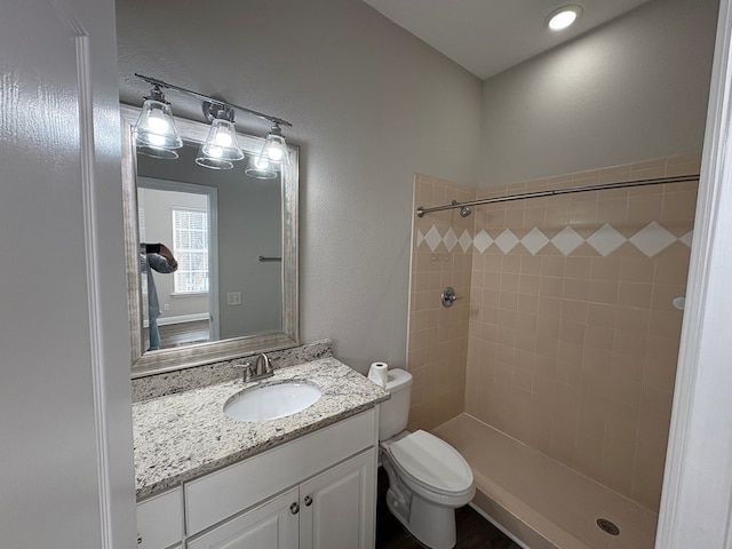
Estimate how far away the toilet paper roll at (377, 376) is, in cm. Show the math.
Endpoints: (381, 362), (381, 387)
True span ≈ 13.3 cm
Span in the image = 387 - 362 = 25 px
Focal length ≈ 280 px
Depth = focal length × true span / span in the image = 280 × 13.3 / 25 = 149.0 cm
